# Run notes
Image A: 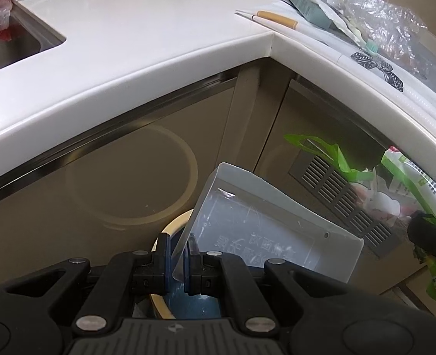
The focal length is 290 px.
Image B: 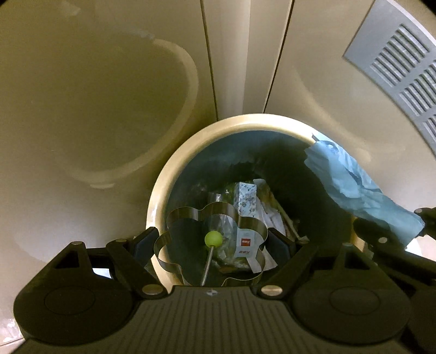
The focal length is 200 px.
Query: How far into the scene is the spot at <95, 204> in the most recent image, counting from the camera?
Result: around 22 centimeters
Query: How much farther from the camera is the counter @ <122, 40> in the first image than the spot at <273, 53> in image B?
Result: 5 centimeters
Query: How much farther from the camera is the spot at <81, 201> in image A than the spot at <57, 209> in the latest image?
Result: 13 centimeters
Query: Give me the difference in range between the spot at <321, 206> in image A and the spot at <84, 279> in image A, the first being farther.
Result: around 44 centimeters
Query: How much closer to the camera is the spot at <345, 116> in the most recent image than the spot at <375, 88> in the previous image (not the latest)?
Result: 8 centimeters
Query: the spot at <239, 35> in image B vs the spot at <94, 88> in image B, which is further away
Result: the spot at <239, 35> in image B
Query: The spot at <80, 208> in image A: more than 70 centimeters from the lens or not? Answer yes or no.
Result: no
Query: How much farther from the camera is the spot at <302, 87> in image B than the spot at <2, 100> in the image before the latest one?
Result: 6 centimeters
